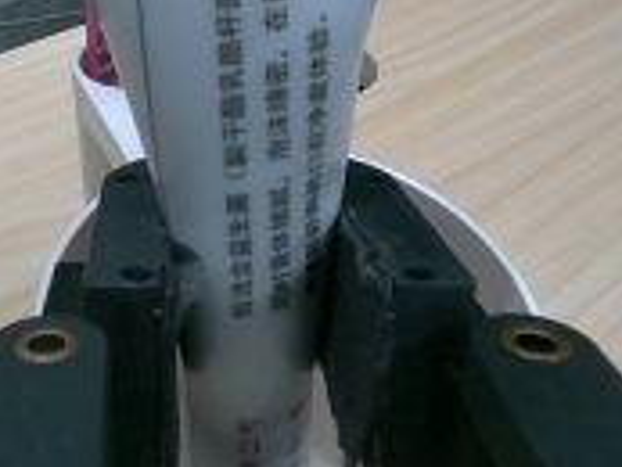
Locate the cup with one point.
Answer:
(497, 274)

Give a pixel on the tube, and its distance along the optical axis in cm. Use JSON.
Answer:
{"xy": [235, 19], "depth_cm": 6.6}

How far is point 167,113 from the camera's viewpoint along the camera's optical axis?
0.073 meters

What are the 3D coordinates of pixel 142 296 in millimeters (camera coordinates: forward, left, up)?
(75, 16, -6)

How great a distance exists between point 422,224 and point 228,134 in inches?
1.04

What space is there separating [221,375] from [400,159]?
217 millimetres

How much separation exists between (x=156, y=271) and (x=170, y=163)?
0.011m

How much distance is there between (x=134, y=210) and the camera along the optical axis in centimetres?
8.8

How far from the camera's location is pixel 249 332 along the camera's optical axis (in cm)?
9.0

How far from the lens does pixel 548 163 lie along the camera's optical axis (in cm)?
31.3

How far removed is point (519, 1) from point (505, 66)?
0.065 metres

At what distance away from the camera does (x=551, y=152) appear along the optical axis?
0.318 metres

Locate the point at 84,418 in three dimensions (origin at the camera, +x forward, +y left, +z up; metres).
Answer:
(0.060, 0.018, -0.015)

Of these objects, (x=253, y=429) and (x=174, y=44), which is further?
(x=253, y=429)

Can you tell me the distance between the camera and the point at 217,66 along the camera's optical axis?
0.069 m

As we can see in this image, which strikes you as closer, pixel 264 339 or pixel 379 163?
pixel 264 339

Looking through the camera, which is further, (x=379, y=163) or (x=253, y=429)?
(x=379, y=163)

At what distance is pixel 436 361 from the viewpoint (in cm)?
8.1

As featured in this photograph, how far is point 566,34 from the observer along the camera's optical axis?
0.385 meters
